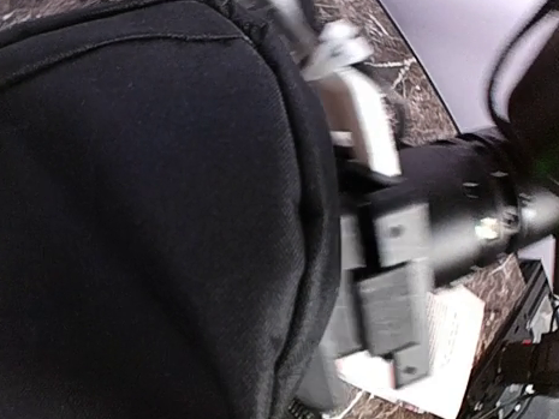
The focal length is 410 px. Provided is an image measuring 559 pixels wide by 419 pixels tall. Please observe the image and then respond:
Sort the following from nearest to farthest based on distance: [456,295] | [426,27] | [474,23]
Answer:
[456,295] < [474,23] < [426,27]

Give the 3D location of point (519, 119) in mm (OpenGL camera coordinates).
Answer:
(80, 30, -120)

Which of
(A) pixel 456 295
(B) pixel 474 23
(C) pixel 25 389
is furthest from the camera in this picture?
(B) pixel 474 23

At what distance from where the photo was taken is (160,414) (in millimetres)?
96

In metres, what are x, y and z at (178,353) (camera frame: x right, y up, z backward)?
(-0.026, -0.037, -0.100)

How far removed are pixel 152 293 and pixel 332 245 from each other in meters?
0.049

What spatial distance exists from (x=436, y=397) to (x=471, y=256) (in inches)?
13.27

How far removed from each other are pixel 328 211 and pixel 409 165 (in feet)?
0.175

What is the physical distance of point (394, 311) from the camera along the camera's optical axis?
0.376 ft

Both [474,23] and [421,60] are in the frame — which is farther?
[421,60]

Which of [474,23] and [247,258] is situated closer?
[247,258]

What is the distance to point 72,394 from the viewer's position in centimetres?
9.7

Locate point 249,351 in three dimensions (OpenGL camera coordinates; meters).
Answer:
(-0.007, -0.034, -0.094)

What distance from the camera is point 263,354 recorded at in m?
0.094

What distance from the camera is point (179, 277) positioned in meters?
0.103

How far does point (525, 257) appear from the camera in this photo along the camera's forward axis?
25.48 inches

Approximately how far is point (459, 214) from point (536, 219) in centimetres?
3.9

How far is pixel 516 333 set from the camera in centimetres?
55.6

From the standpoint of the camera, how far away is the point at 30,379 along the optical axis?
9.6cm

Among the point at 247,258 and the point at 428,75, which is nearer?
the point at 247,258

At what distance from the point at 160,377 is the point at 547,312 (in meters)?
0.753

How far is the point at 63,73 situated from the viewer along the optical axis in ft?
0.378

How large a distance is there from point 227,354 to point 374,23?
0.570m
